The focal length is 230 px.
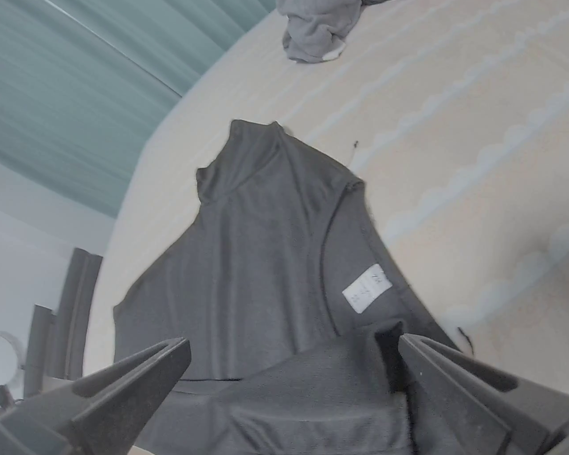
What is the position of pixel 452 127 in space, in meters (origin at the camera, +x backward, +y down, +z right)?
(-0.153, -0.082, 0.138)

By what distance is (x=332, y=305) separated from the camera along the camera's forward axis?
0.167 m

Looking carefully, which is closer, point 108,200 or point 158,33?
point 158,33

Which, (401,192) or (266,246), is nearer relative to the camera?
(401,192)

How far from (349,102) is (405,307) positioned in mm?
223

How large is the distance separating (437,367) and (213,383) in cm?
21.9

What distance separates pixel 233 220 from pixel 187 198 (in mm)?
191

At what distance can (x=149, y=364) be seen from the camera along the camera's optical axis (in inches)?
2.53

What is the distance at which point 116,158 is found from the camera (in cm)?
168.2

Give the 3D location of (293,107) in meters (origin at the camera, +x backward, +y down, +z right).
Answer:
(-0.308, -0.173, 0.013)

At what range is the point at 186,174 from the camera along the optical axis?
1.586ft

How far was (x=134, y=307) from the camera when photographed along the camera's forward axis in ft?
1.322

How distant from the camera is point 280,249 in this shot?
218 millimetres

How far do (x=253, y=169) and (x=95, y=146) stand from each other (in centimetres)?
206.8

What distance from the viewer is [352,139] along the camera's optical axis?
0.714 feet

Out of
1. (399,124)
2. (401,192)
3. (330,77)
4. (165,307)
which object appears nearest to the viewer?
(401,192)

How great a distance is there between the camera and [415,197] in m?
0.158

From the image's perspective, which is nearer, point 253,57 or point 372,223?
point 372,223

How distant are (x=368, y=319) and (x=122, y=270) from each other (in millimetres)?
677

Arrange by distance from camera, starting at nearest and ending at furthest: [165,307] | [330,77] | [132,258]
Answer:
[330,77], [165,307], [132,258]

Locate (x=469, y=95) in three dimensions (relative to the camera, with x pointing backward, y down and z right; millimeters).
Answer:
(-149, -117, 162)

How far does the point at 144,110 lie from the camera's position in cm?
140.4

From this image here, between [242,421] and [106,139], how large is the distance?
2.134m
